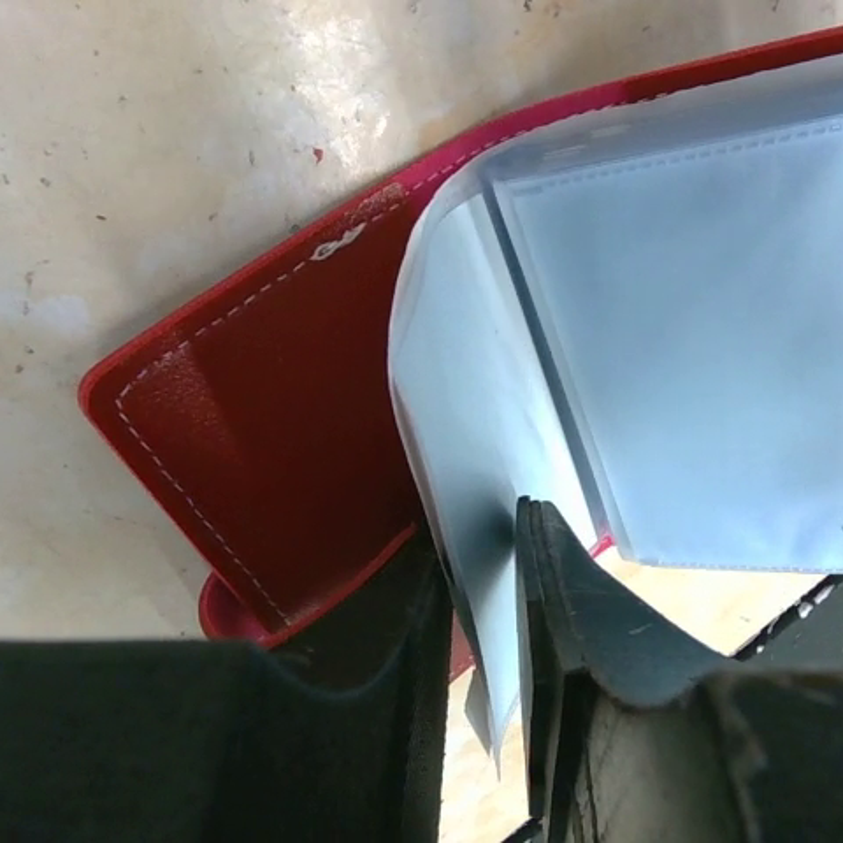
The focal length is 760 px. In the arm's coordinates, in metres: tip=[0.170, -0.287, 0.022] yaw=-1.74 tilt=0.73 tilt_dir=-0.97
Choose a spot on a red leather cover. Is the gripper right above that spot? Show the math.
Red leather cover: at (241, 411)
Going straight down, the gripper lands at: (493, 520)
Error right in the image ~ -0.044 m
Error up in the image ~ 0.030 m
Image right, in the arm's axes = (cos(yaw), sin(yaw)) = (cos(-1.74), sin(-1.74)) = (-0.168, -0.986)
Image up, in the arm's axes = (-sin(yaw), cos(yaw)) = (0.986, -0.168)
Move = error right * image right + error up * image up = -0.044 * (-0.168, -0.986) + 0.030 * (0.986, -0.168) = (0.037, 0.038) m
Target = tip + move = (0.170, -0.287) + (0.037, 0.038) = (0.207, -0.249) m
Length of the move = sqrt(0.037**2 + 0.038**2) = 0.053 m
Lined up (within 0.02 m)? 0.053 >= 0.02, so no
